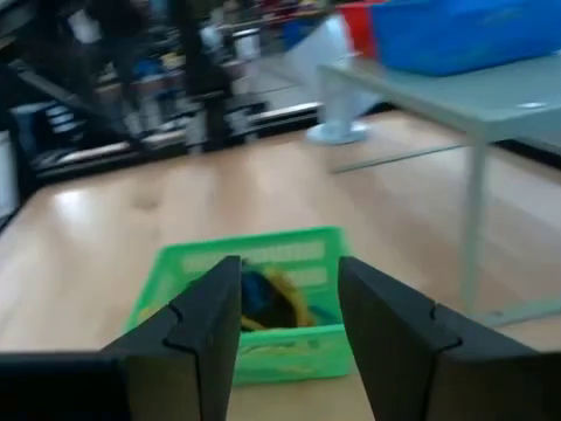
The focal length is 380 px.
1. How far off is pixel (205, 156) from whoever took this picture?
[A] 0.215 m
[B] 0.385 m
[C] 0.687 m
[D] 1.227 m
[C]
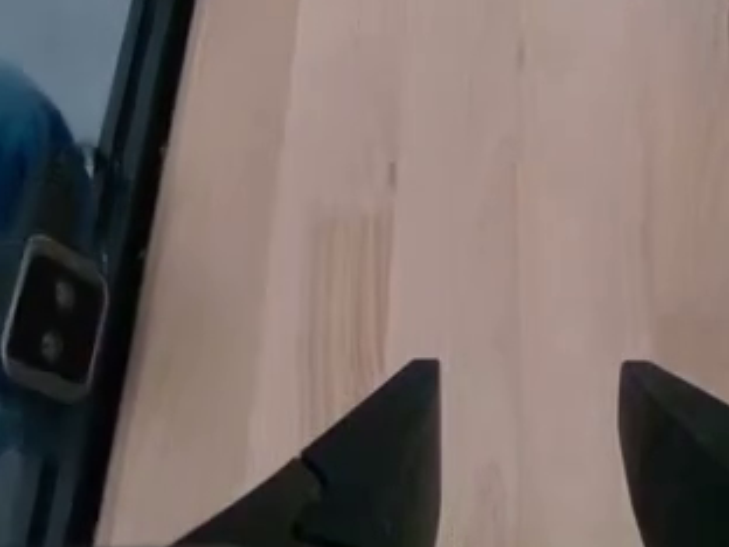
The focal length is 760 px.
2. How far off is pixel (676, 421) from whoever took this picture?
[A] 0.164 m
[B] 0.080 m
[B]
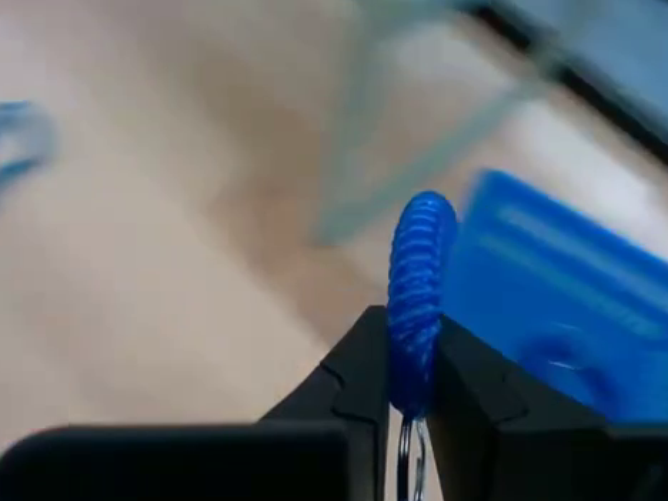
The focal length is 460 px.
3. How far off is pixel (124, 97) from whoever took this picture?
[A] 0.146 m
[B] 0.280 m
[B]
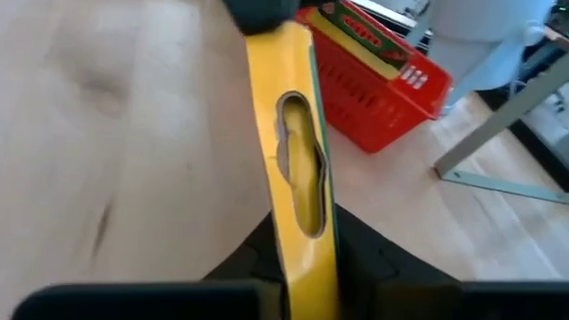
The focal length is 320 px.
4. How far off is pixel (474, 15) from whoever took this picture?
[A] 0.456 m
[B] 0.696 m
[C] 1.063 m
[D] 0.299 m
[D]
